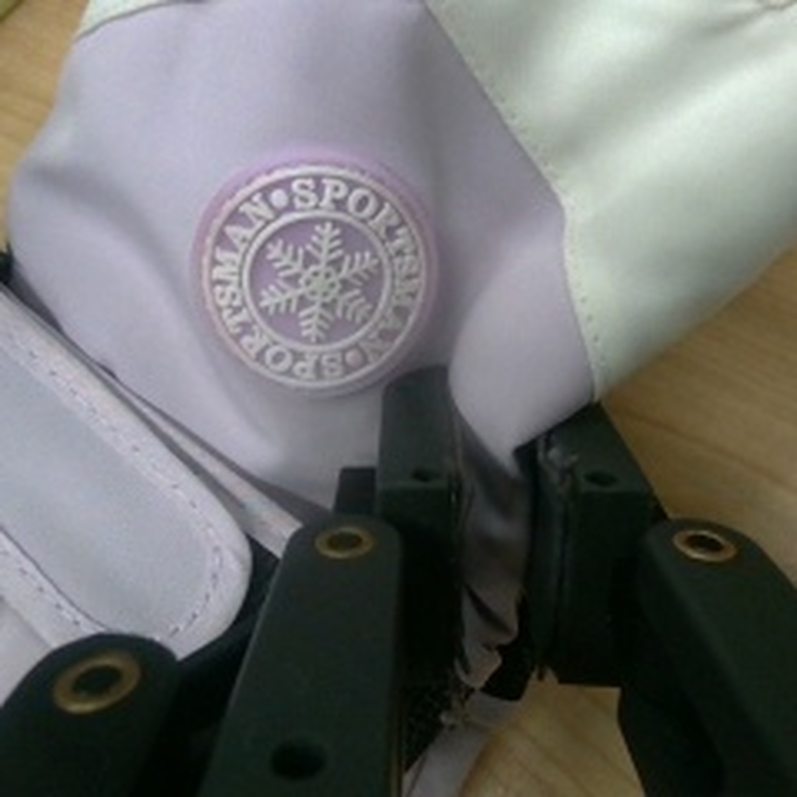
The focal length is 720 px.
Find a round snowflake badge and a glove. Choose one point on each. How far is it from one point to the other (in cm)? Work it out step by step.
Round snowflake badge: pixel (317, 240), depth ≈ 8.0 cm
Glove: pixel (350, 190), depth ≈ 7.8 cm
Offset in the image plane ≈ 0.6 cm
Depth offset = 8.0 - 7.8 = 0.2 cm
Distance = √(offset in the image plane² + depth offset²) = √(0.6² + 0.2²) = 0.6 cm
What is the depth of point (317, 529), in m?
0.071
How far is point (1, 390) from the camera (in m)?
0.084
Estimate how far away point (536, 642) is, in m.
0.085
